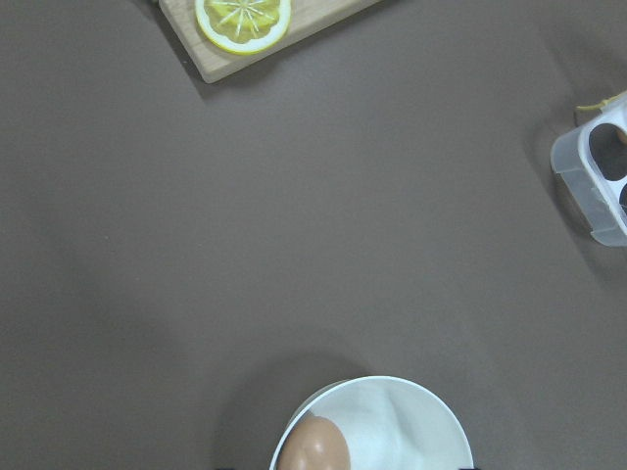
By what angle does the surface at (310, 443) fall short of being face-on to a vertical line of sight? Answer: 16 deg
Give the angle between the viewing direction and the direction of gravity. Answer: 13 deg
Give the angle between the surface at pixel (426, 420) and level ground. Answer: 69 deg
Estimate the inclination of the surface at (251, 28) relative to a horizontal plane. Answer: 5 deg
